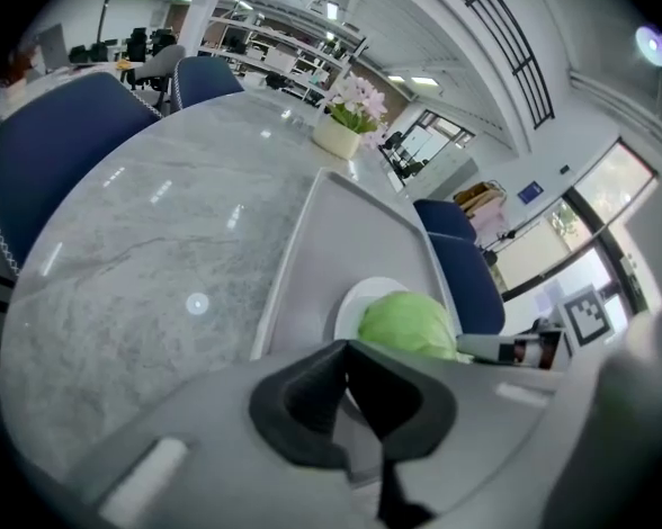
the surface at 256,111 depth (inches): 13.5
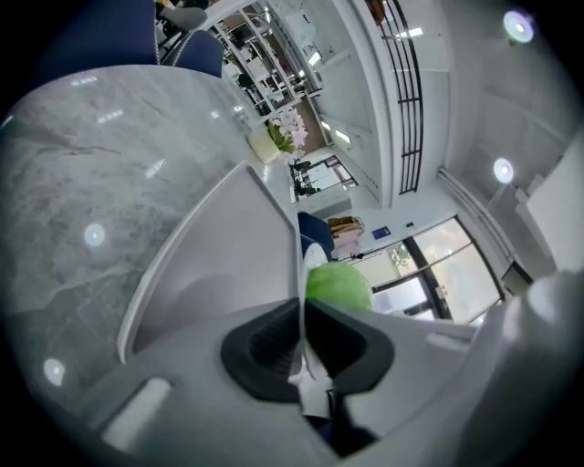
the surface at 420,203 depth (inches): 129.0
